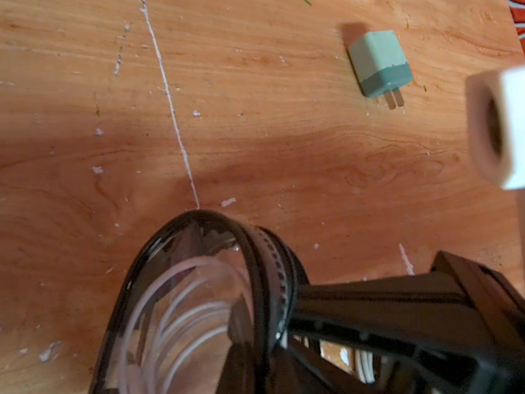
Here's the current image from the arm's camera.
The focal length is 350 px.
In this image, is the teal cube adapter at column 380, row 63 narrower than 6 centimeters? Reply YES or NO.
Answer: YES
From end to end, how long is the teal cube adapter at column 380, row 63?
Answer: 6.3 centimeters
